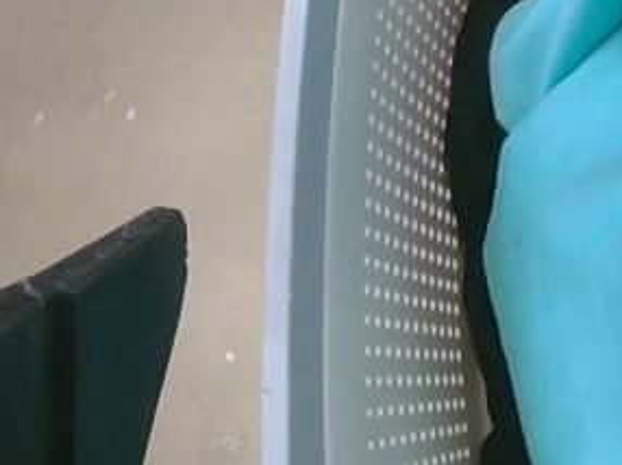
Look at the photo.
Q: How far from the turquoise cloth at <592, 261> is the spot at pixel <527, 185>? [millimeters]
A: approximately 36 millimeters
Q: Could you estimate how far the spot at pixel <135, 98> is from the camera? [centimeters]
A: approximately 54.0 centimeters
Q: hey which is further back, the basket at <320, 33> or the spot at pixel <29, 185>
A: the spot at pixel <29, 185>
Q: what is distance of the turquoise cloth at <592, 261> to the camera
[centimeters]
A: approximately 27.3 centimeters
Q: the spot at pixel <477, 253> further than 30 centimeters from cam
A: yep
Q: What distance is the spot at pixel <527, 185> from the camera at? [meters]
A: approximately 0.291 meters
